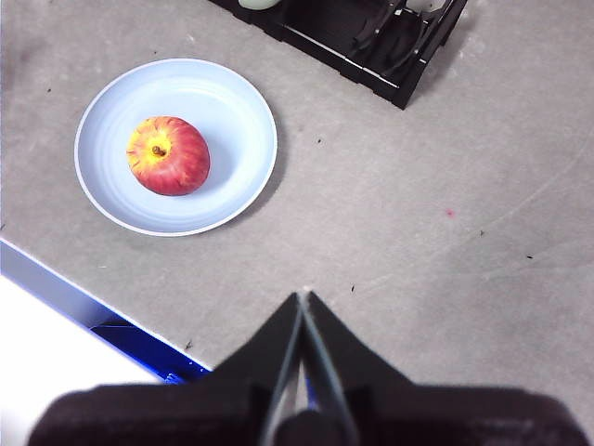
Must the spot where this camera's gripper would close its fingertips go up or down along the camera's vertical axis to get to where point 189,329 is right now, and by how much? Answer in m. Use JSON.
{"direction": "down", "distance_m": 0.073}

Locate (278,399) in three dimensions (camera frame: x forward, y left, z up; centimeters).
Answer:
(8.4, 0.5, -3.5)

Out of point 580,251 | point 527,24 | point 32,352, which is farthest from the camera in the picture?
point 527,24

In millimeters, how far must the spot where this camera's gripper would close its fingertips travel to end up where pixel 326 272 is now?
280

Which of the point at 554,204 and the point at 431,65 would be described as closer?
the point at 554,204

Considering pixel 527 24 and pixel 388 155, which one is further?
pixel 527 24

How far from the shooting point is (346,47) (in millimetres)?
481

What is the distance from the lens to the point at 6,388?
356mm

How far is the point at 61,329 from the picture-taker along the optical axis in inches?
14.81

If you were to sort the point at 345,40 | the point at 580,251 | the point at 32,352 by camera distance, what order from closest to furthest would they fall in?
the point at 32,352 → the point at 580,251 → the point at 345,40

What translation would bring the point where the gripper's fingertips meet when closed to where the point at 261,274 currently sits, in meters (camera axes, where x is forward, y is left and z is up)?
(0.274, 0.042, -0.026)

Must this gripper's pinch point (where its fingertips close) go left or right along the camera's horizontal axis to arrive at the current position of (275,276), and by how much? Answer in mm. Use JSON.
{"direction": "left", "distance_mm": 28}

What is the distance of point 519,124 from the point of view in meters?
0.476

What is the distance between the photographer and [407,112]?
18.65 inches

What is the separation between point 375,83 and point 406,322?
260 millimetres

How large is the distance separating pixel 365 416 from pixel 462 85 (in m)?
0.498

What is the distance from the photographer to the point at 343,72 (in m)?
0.479

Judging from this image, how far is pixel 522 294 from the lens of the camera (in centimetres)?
41.5

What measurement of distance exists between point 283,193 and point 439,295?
18.6cm

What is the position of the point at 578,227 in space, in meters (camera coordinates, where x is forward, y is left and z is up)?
(0.440, -0.287, -0.006)

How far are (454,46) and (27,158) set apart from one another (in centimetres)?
49.1

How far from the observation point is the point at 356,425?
0.218ft

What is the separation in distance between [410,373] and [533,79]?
14.54 inches

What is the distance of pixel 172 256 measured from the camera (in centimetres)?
40.8

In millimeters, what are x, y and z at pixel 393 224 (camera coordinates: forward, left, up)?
(431, -91, -3)

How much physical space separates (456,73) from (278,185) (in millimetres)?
251

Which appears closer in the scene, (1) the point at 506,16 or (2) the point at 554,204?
(2) the point at 554,204
